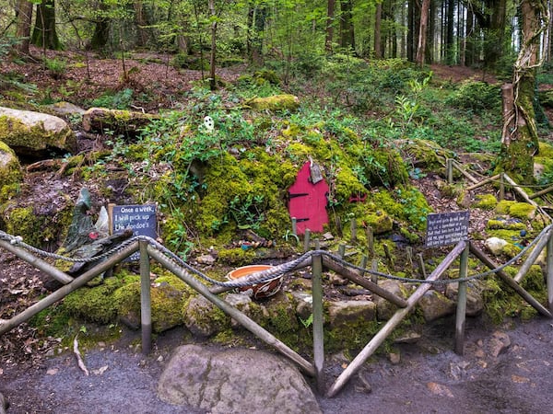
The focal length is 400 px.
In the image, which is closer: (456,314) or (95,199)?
(456,314)

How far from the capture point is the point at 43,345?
382 cm

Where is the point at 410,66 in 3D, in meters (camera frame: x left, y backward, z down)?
(-6.06, -18.30, -6.35)

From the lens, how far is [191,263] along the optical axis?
4.86 meters

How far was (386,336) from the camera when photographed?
384cm

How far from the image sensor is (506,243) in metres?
6.02

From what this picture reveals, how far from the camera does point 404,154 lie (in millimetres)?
8092

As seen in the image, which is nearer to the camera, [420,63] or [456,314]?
[456,314]

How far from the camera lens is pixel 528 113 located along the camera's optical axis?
344 inches

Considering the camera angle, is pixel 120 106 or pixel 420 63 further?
pixel 420 63

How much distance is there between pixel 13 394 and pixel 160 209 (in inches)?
102

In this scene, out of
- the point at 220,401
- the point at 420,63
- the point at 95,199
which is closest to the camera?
the point at 220,401

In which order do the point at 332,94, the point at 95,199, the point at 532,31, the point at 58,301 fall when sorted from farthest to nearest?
1. the point at 332,94
2. the point at 532,31
3. the point at 95,199
4. the point at 58,301

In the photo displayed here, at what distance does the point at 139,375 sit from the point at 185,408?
1.84 ft

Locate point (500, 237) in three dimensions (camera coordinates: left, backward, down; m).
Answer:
(-3.47, -6.29, 0.48)

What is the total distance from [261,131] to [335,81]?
8.67m

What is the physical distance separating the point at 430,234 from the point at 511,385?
164 centimetres

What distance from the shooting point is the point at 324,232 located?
586cm

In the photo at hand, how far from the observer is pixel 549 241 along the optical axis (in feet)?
16.9

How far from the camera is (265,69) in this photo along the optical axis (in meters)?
14.9

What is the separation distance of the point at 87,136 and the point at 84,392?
498 cm

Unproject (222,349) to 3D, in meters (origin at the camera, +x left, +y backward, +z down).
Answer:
(0.50, -3.74, 1.32)

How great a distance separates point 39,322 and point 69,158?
2947mm
